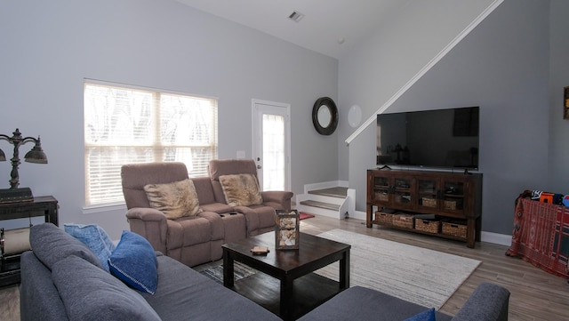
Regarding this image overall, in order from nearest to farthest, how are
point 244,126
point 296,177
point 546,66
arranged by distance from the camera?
point 546,66
point 244,126
point 296,177

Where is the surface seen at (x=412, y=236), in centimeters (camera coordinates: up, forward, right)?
(-104, 433, 176)

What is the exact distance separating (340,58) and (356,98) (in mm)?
990

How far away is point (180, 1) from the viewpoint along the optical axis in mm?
4285

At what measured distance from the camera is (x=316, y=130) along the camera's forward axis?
6.50 m

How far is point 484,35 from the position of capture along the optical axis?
405cm

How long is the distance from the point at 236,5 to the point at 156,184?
291 cm

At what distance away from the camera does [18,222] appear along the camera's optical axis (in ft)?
10.5

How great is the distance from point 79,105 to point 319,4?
3862 millimetres

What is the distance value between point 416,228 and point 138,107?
3993 mm

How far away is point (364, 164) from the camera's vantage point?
5.14 metres

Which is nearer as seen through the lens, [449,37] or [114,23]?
[114,23]

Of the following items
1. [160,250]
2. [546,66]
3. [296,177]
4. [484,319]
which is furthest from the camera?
[296,177]

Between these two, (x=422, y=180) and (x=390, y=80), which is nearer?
(x=422, y=180)

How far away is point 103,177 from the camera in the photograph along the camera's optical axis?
3.79 meters

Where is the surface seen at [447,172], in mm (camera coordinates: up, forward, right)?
(-160, 4059, 2098)

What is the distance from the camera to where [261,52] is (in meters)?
5.41

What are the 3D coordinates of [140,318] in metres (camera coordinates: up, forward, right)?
(-0.44, 0.88, -0.40)

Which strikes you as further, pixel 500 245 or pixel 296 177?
pixel 296 177

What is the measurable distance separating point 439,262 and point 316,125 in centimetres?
373

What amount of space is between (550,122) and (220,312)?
3.89 metres

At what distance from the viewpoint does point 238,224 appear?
353cm

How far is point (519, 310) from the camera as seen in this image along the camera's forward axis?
236 cm
